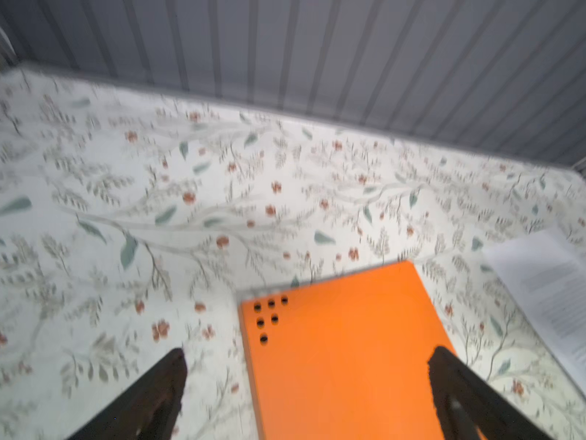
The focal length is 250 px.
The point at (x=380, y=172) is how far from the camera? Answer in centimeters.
Looks like 44.3cm.
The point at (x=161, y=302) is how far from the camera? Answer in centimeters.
Looks like 27.9cm.
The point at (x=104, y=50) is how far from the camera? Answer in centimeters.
Looks like 39.4cm.
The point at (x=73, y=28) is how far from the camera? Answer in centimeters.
Looks like 37.4cm.
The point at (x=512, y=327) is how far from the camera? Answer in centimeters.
Looks like 32.7cm.
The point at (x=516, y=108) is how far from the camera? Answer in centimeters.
Looks like 45.1cm.
